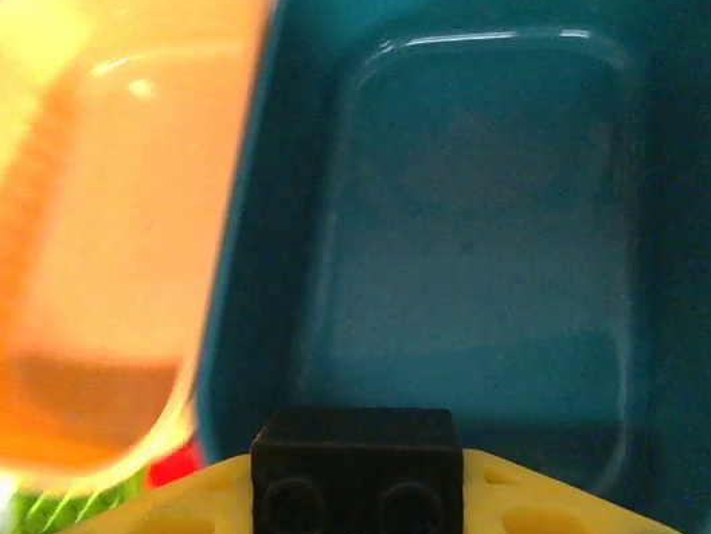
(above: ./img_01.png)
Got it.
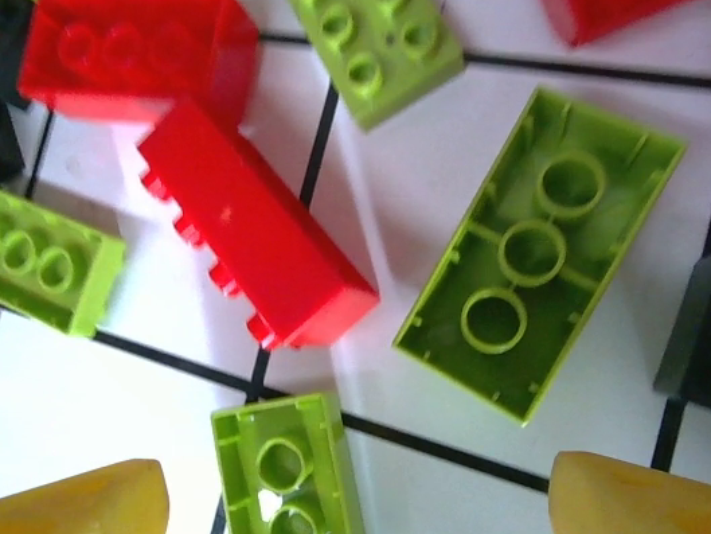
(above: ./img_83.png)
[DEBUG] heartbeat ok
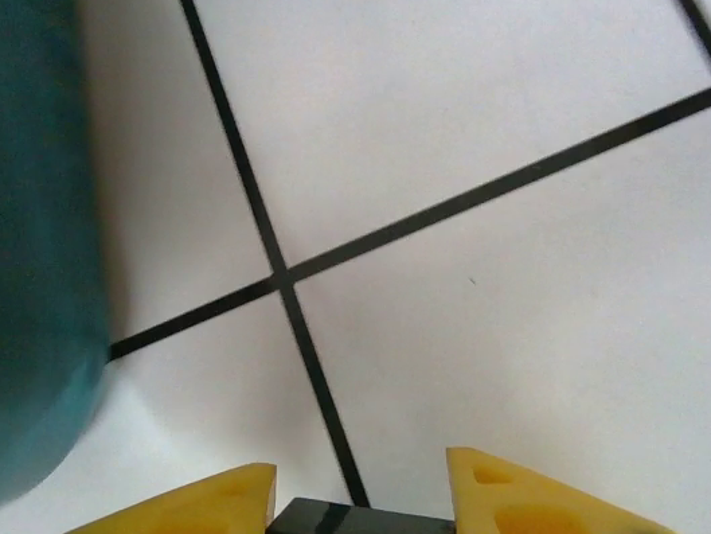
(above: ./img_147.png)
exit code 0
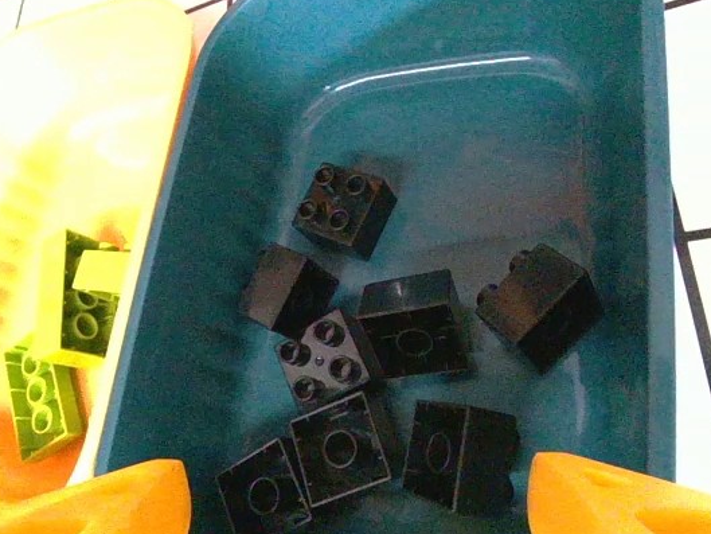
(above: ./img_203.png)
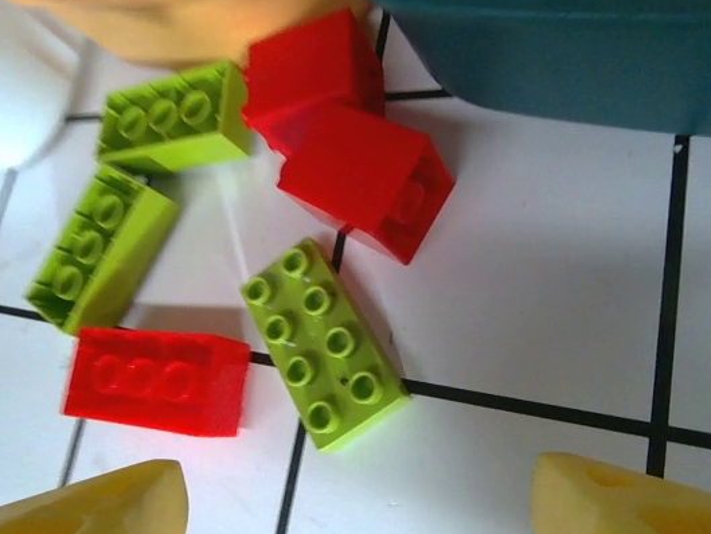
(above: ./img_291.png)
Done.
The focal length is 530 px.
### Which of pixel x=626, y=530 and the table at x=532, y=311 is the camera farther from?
table at x=532, y=311

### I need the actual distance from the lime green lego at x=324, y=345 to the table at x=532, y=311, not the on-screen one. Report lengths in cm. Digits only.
6.2

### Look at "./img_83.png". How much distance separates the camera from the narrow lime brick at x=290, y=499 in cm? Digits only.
13.3

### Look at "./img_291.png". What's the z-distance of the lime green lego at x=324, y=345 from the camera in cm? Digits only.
16.0

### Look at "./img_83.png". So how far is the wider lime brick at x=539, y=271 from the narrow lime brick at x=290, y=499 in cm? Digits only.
8.3

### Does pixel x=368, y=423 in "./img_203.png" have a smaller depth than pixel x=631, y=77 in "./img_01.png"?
Yes

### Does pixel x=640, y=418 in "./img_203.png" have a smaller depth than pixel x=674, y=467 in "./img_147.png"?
No

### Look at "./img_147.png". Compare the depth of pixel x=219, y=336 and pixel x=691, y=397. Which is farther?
pixel x=219, y=336

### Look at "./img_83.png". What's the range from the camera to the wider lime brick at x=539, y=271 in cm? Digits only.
11.6

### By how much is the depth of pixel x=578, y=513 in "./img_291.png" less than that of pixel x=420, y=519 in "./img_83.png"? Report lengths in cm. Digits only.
5.3

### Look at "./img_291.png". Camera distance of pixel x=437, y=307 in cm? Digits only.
16.4

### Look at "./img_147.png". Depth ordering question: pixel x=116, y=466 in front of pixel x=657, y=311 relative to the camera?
No

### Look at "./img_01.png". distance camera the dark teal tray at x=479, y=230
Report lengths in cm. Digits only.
23.6

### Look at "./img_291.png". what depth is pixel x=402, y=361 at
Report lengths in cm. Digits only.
16.4

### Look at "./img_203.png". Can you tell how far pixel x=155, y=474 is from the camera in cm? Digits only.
8.0

